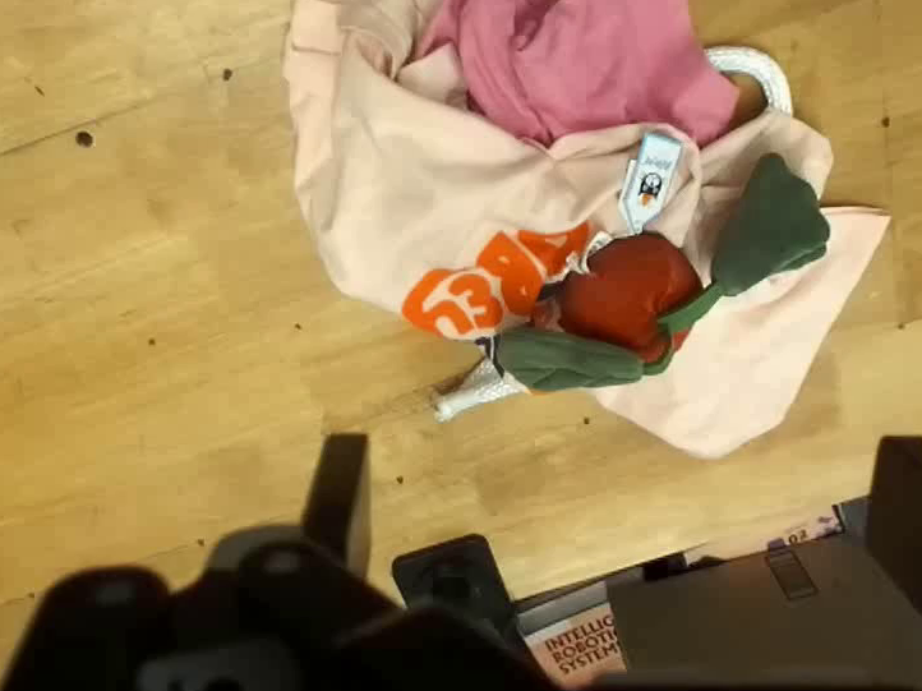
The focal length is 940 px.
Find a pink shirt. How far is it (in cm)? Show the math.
Position in the image: (585, 58)
Edges: (441, 3), (737, 97)
Span in the image = sqrt((737 - 441)^2 + (97 - 3)^2) = 311 px
Actual span: about 17.7 cm
Depth = focal length * actual span / span in the image = 940 * 17.7 / 311 = 53.5 cm
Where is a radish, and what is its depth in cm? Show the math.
Position in the image: (630, 289)
Edges: (521, 382), (802, 179)
Span in the image = sqrt((802 - 521)^2 + (382 - 179)^2) = 347 px
Actual span: about 19.1 cm
Depth = focal length * actual span / span in the image = 940 * 19.1 / 347 = 51.7 cm
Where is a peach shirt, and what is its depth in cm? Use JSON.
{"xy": [437, 173], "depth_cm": 49.3}
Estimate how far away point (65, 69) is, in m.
0.509
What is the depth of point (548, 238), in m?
0.513
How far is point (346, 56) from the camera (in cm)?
50.2
